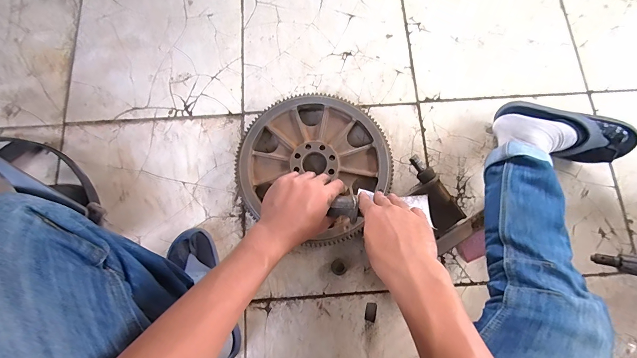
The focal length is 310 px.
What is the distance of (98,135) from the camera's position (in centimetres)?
70.2

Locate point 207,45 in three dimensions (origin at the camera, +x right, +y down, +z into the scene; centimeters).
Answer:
(-26.7, -32.0, 74.7)

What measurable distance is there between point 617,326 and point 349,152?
2.100 feet

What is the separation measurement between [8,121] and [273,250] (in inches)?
29.83

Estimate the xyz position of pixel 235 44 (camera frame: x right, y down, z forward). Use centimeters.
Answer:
(-20.1, -32.3, 74.9)

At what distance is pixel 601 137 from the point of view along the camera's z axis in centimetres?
59.8

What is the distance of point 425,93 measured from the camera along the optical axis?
71.8cm

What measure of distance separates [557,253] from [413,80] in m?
0.454

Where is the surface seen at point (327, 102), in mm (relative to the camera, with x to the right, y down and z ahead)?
(20, -162, 661)

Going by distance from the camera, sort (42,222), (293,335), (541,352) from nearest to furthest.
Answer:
(42,222) → (541,352) → (293,335)

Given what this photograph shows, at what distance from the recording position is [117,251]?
0.305 m

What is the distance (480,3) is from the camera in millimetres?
763

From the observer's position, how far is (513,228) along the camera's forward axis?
1.543 ft

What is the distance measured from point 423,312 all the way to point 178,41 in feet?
2.576

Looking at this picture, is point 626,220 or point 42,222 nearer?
point 42,222

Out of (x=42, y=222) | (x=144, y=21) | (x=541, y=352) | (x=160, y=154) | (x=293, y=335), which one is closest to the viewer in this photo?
(x=42, y=222)

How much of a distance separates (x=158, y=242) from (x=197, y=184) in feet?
0.461

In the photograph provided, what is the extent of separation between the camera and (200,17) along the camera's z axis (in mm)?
766

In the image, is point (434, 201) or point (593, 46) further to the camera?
point (593, 46)

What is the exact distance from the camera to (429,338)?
0.250 meters

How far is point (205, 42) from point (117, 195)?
40.5 centimetres

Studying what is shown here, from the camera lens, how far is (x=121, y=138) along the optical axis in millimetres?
700

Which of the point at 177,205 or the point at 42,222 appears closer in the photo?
the point at 42,222
